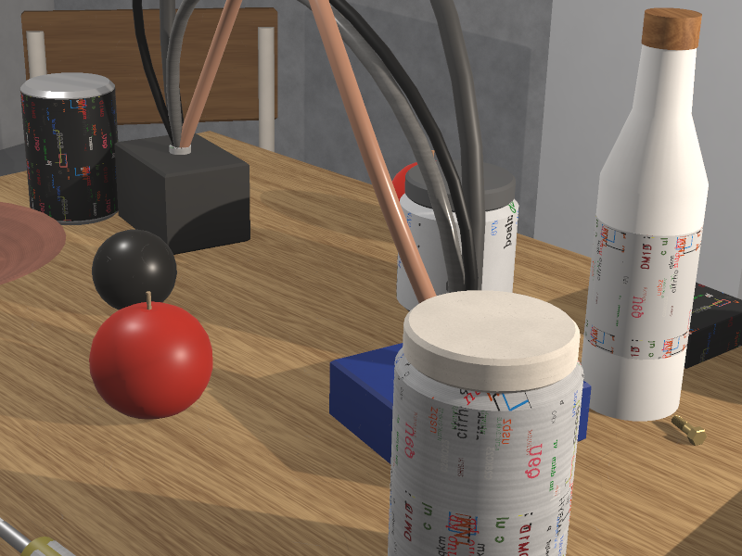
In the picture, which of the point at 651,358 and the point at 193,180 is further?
the point at 193,180

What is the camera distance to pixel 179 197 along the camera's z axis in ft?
3.056

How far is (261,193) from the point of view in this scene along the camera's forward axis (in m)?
1.090

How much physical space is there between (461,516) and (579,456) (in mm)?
197

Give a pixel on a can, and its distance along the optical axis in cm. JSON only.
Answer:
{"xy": [70, 146], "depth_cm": 97.4}

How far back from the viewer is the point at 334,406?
70.9cm

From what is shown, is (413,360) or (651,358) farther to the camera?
(651,358)

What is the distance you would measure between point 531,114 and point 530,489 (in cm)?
300.4

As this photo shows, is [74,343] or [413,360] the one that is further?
[74,343]

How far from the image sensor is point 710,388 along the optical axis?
762mm

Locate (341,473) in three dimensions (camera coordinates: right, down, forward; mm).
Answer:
(-16, 104, 660)

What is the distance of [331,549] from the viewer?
23.41 inches

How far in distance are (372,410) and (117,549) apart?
0.157 metres

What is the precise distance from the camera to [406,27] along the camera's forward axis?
11.672 feet

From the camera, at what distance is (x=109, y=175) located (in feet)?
3.292

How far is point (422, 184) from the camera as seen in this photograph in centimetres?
81.4

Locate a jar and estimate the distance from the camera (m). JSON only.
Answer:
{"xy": [484, 427], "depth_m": 0.485}

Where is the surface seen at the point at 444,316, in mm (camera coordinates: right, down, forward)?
(31, 16, 515)

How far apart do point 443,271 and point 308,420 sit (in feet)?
0.530
